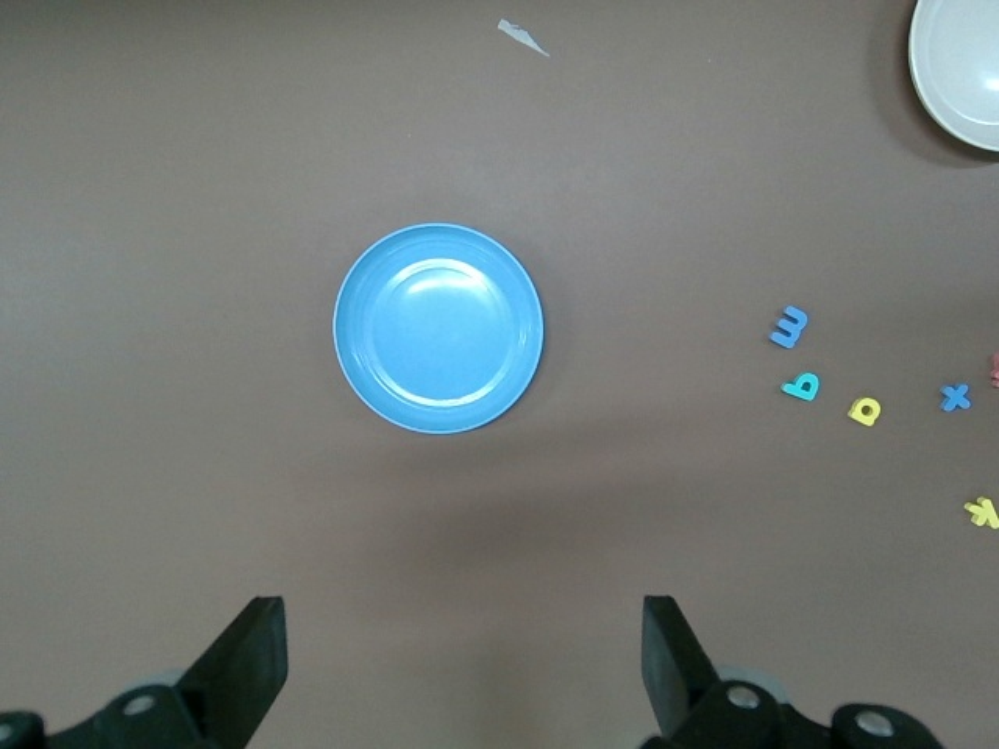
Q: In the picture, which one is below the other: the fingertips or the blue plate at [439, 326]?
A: the fingertips
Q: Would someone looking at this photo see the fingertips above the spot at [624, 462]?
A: no
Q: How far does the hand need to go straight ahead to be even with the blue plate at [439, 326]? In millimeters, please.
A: 430 millimeters
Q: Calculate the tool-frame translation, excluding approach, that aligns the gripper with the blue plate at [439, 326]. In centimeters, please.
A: 5.3 centimeters to the left, then 7.8 centimeters up
